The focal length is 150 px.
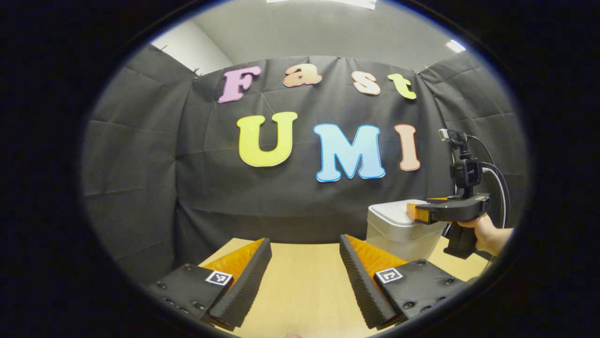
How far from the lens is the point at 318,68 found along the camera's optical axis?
728 mm

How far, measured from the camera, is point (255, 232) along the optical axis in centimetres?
72.9

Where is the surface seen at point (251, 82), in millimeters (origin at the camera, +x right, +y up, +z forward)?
(-308, 651, 753)

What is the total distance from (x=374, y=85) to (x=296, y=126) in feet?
1.928

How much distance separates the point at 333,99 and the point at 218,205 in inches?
36.47

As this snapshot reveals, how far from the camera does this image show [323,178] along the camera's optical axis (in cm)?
70.0

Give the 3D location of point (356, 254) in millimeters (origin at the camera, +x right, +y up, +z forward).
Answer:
(46, -75, 99)

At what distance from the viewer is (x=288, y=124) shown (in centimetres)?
73.0

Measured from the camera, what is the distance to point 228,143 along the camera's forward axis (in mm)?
746

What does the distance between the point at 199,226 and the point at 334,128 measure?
1028 millimetres

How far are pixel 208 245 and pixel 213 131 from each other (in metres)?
0.828

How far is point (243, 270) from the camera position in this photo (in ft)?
0.259

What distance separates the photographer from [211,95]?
2.514 ft

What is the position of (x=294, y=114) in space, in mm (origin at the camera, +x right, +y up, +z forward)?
(-29, 350, 730)

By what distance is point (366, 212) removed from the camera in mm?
681

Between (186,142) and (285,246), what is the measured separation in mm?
940

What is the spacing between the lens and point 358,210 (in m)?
0.690

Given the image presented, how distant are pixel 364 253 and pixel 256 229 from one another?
73.9 centimetres
